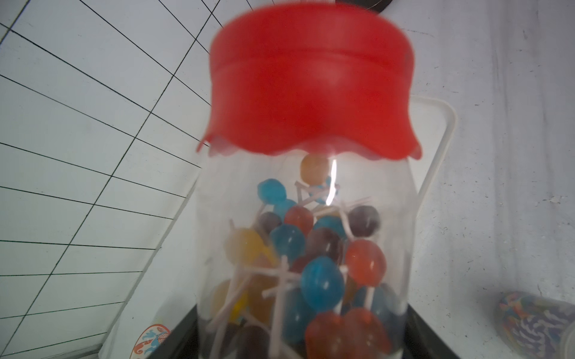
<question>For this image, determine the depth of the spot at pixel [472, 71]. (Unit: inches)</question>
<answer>The camera is 10.7 inches from the spot at pixel [472, 71].</answer>
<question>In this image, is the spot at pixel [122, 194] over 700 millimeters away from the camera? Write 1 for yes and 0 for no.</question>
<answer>0</answer>
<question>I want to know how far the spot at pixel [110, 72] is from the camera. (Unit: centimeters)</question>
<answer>Somewhere near 31.5 centimeters.</answer>
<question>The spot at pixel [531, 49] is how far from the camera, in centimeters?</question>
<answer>About 25.1 centimeters from the camera.</answer>
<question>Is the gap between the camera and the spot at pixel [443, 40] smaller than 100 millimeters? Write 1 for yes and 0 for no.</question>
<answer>0</answer>
